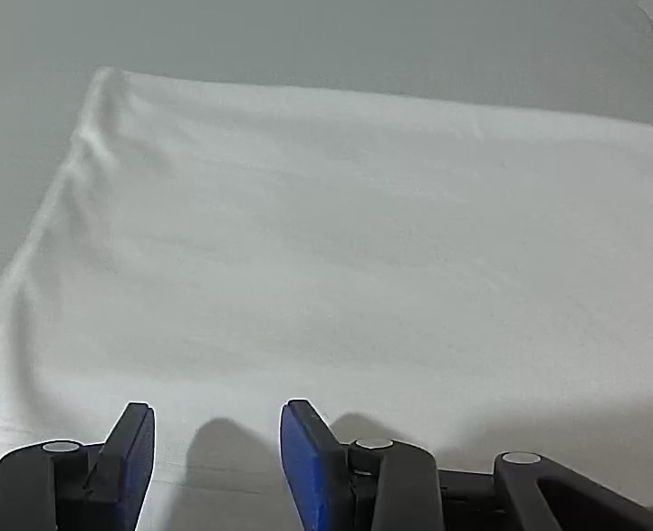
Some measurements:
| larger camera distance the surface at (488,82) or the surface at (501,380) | surface at (488,82) |
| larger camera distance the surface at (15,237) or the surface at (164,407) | surface at (15,237) |
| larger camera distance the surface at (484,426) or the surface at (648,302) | surface at (648,302) |
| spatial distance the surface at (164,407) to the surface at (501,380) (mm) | 108 |
